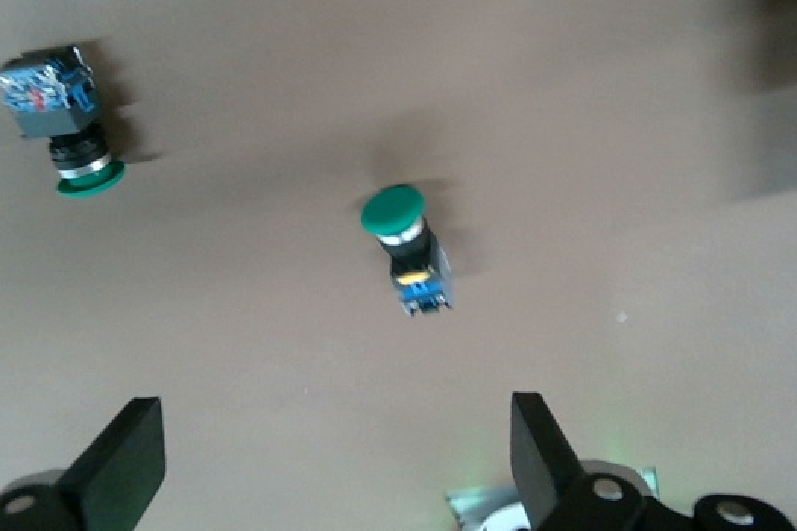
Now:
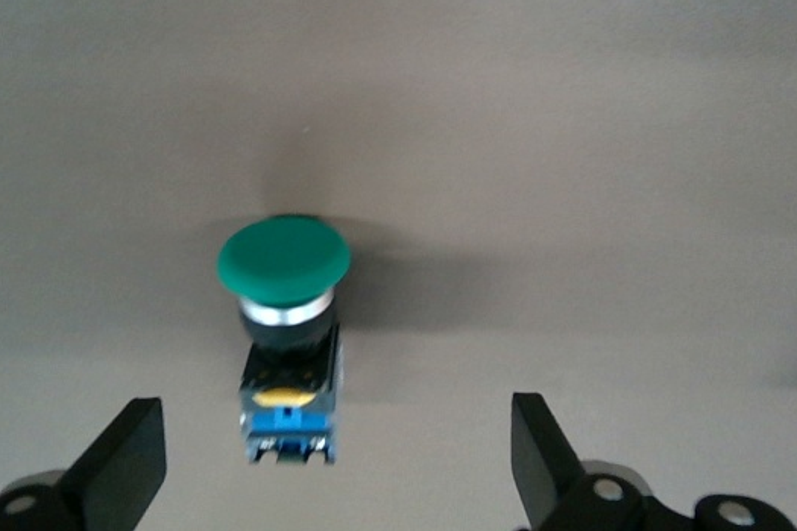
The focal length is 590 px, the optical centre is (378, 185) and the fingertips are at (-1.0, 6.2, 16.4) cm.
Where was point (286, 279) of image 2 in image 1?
[396, 221]
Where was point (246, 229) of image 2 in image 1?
[371, 200]
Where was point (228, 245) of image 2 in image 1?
[364, 210]
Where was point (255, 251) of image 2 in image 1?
[378, 210]
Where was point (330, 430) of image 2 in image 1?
[443, 290]
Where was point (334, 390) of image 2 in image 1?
[439, 270]
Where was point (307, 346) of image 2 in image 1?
[418, 250]
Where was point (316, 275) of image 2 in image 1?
[410, 214]
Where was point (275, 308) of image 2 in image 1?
[395, 236]
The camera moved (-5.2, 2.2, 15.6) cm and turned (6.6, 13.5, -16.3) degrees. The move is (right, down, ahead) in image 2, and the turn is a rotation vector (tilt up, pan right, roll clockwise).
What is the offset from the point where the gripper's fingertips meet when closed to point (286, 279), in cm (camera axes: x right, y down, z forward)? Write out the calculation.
Match in image 1: (396, 221)
Lens distortion: small
With the camera's turn undone = (396, 221) rotated by (-6.6, -13.5, 16.3) degrees = (235, 275)
Disparity in x = 235 - 286 = -51 px
Pixels from centre = 235 - 378 = -143 px
Depth = (focal length * move right - pixels from centre * move ahead) / disparity = (590 * (-5.2) - (-143) * 15.6) / (-51) = (-3068 - (-2230.8)) / (-51) = -837.2 / (-51) = 16.4 cm
Right of the camera = (x - centre x) * depth / focal length = (286 - 378) * 16.4 / 590 = -2.6 cm
Down from the camera = (y - centre y) * depth / focal length = (279 - 185) * 16.4 / 590 = 2.6 cm
Offset = (right, down, depth) - fingertips = (-2.6, 2.6, 16.4) - (-1.0, 6.2, 16.4) = (-1.6, -3.6, 0.0) cm
Would the fingertips close on that exact spot? no
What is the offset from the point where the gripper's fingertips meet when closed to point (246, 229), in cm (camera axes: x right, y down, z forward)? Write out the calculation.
Match in image 1: (371, 200)
Lens distortion: small
With the camera's turn undone = (371, 200) rotated by (-6.6, -13.5, 16.3) degrees = (216, 246)
Disparity in x = 216 - 246 = -30 px
Pixels from centre = 216 - 378 = -162 px
Depth = (focal length * move right - pixels from centre * move ahead) / disparity = (590 * (-5.2) - (-162) * 15.6) / (-30) = (-3068 - (-2527.2)) / (-30) = -540.8 / (-30) = 18.0 cm
Right of the camera = (x - centre x) * depth / focal length = (246 - 378) * 18.0 / 590 = -4.0 cm
Down from the camera = (y - centre y) * depth / focal length = (229 - 185) * 18.0 / 590 = 1.3 cm
Offset = (right, down, depth) - fingertips = (-4.0, 1.3, 18.0) - (-1.0, 6.2, 16.4) = (-3.0, -4.9, 1.6) cm
Would the fingertips close on that exact spot? no
